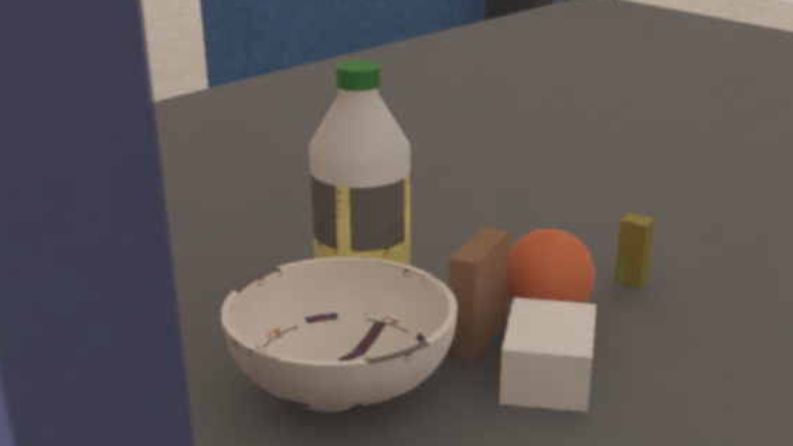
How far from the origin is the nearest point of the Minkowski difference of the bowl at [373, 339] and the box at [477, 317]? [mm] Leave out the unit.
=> 4
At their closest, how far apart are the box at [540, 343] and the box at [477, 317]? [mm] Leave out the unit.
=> 16
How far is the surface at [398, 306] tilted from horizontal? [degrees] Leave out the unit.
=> 61
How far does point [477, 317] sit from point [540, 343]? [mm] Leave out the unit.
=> 63
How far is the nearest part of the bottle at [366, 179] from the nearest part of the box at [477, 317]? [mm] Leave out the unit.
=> 52
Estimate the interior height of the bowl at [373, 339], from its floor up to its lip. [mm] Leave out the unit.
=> 54
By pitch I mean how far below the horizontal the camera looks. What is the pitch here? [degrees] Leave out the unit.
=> 23
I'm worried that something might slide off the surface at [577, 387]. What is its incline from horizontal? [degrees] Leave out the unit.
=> 90
